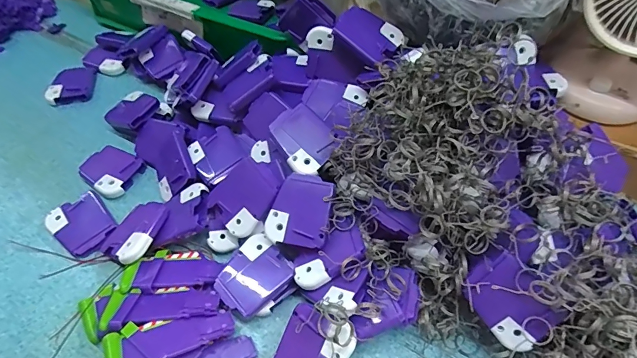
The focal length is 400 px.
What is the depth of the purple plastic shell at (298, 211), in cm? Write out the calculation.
Edge pixels: (305, 175), (294, 245)
True size ≈ 6.1 cm
Size in the image = sqrt((305 - 294)^2 + (245 - 175)^2) = 71 px
Depth = focal length * true size / size in the image = 400 * 6.1 / 71 = 34.4 cm
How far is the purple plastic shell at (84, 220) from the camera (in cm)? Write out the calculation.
Edge pixels: (57, 240), (106, 207)
True size ≈ 5.7 cm
Size in the image = sqrt((106 - 57)^2 + (240 - 207)^2) = 59 px
Depth = focal length * true size / size in the image = 400 * 5.7 / 59 = 38.6 cm
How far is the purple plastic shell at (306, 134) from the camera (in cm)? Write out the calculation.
Edge pixels: (277, 117), (324, 163)
True size ≈ 6.0 cm
Size in the image = sqrt((324 - 277)^2 + (163 - 117)^2) = 66 px
Depth = focal length * true size / size in the image = 400 * 6.0 / 66 = 36.4 cm
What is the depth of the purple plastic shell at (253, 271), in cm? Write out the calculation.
Edge pixels: (225, 304), (279, 250)
True size ≈ 6.4 cm
Size in the image = sqrt((279 - 225)^2 + (304 - 250)^2) = 76 px
Depth = focal length * true size / size in the image = 400 * 6.4 / 76 = 33.7 cm
